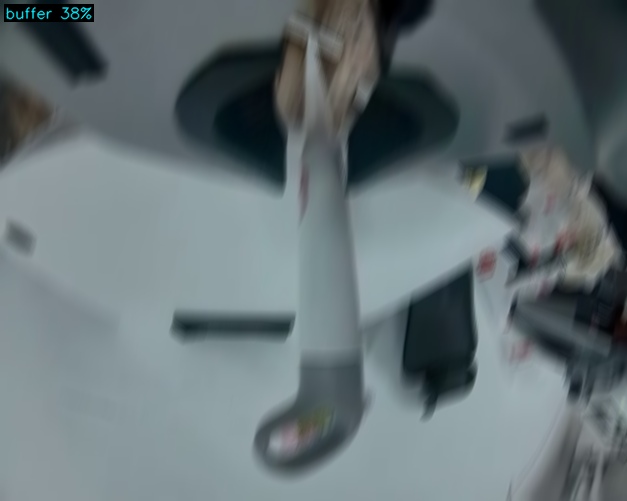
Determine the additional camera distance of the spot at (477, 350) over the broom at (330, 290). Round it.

Close to 61 cm.

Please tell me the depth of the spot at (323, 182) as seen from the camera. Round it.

It's roughly 9 cm from the lens.

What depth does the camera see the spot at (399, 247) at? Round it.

Roughly 25 cm from the viewpoint.

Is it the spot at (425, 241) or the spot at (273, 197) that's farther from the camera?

the spot at (425, 241)

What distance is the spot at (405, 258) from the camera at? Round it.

Roughly 28 cm from the viewpoint.

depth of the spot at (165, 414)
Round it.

Somewhere near 32 cm.

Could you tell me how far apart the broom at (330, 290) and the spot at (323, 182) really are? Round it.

approx 5 cm

